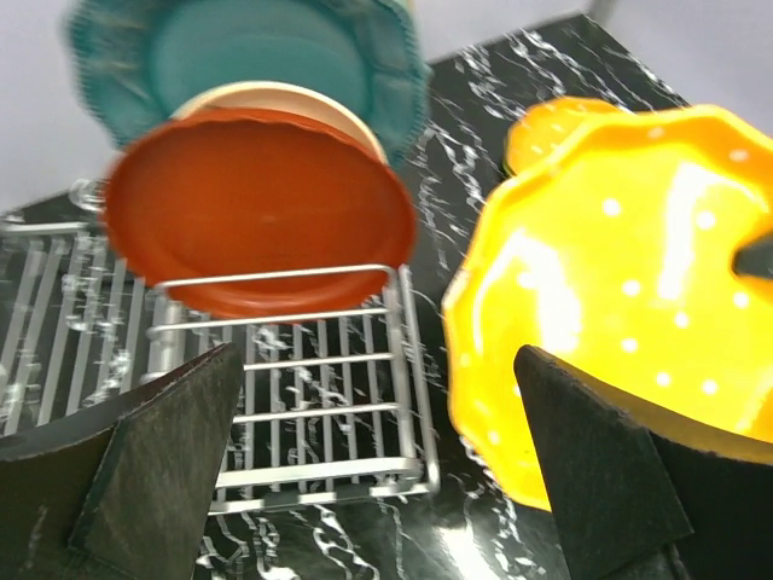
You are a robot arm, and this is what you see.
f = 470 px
### State whether the gripper appears to the left or right of the teal plate @ <149, 54> in the photo.
right

### Pick the yellow plate @ <599, 259> as your reference: is the red-orange plate @ <226, 192> to the left or to the right in the frame?
left

### Should the yellow plate @ <599, 259> go down or up in the frame in order to reach the teal plate @ <149, 54>?
up

### If someone slid the red-orange plate @ <226, 192> over to the teal plate @ <149, 54>, would it travel up or down in the frame?
up

